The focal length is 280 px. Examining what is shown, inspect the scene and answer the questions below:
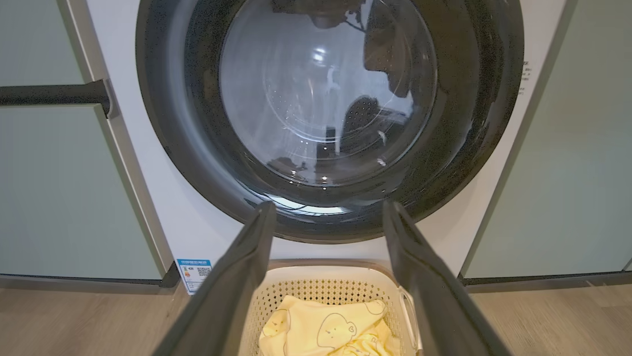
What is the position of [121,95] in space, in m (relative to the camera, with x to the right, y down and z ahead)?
(-0.271, -0.115, 0.391)

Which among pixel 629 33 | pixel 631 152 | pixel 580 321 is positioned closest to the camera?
pixel 629 33

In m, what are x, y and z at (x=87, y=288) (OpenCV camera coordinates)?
(-0.557, 0.269, 0.695)

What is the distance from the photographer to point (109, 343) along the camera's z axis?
1.935ft

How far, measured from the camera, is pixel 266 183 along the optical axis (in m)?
0.451

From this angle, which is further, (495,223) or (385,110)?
(495,223)

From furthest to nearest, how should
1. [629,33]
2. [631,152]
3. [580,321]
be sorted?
[580,321] > [631,152] > [629,33]

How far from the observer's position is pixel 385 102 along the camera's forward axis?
40.0 cm

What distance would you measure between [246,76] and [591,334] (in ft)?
2.876

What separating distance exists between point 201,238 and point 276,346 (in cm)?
23.2

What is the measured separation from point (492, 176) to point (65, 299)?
96.8cm

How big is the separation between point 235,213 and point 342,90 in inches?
10.02

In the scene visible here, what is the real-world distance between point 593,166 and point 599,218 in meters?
0.145

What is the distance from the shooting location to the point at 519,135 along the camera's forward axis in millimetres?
411

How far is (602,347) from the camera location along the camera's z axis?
0.544 m

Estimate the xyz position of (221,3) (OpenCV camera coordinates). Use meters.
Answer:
(-0.111, -0.205, 0.322)

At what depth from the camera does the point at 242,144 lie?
1.420 feet

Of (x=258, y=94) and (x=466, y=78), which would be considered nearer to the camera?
(x=466, y=78)

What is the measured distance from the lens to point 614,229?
526 mm

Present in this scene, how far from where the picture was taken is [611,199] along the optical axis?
483mm

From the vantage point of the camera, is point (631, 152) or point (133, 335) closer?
point (631, 152)

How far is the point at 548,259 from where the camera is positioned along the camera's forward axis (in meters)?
0.572

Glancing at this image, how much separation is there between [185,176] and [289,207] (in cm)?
16.3
